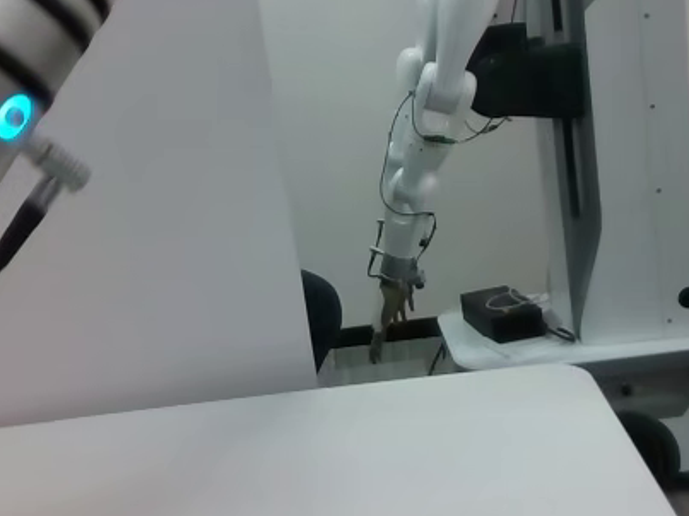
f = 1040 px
| pixel [520, 23] camera range | 6 ft. |
| pixel [542, 171] z distance from camera | 7 ft. |
| depth diff pixel [566, 258] - pixel [118, 469] | 5 ft. |
| farther-by pixel [518, 16] vs pixel [493, 381] | 4 ft. |
